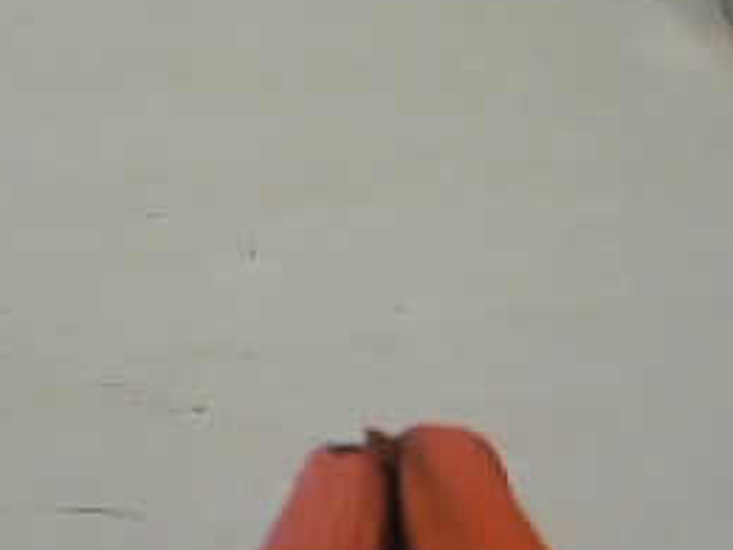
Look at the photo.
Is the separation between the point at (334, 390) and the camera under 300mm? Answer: No.
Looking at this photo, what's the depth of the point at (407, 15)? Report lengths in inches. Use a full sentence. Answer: From where the picture was taken, the point at (407, 15) is about 21.1in away.
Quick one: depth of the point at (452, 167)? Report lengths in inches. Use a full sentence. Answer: From where the picture was taken, the point at (452, 167) is about 18.0in away.
